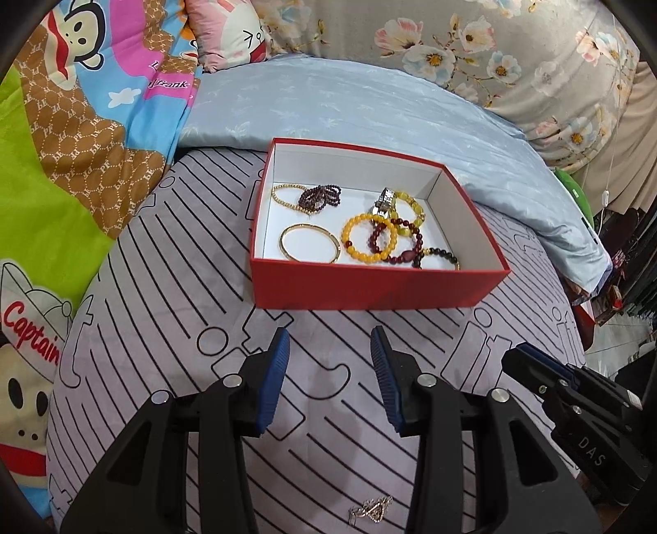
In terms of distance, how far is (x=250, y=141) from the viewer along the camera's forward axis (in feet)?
1.042

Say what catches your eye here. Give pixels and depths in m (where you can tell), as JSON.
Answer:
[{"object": "silver watch", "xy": [384, 202], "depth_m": 0.278}, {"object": "yellow-green bead bracelet", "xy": [414, 206]}, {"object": "red box", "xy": [370, 288], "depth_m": 0.185}, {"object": "dark red bead bracelet", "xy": [405, 242]}, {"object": "gold bangle", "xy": [310, 242]}, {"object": "amber bead bracelet", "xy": [368, 238]}]

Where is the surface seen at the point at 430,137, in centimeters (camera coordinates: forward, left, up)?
(43.2, -20.5, 26.0)

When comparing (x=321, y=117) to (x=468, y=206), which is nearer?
(x=468, y=206)

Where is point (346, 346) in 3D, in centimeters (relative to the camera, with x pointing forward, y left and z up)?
(19.5, -1.4, -6.3)

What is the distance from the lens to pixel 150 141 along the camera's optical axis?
27.1 centimetres

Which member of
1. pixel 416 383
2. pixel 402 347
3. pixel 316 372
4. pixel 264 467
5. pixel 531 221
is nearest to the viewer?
pixel 416 383

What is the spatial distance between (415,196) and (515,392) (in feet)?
0.940

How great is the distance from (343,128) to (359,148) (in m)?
0.123

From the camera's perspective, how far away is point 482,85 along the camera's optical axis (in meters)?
0.735

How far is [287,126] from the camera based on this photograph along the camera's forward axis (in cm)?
33.6

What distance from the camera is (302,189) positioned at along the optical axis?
0.304 meters

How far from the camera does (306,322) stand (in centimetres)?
20.2

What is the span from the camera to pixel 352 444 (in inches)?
5.91

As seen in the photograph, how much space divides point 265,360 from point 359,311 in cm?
13.4

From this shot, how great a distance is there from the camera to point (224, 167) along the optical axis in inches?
12.15

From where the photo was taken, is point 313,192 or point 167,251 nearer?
point 167,251

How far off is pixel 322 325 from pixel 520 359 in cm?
15.2
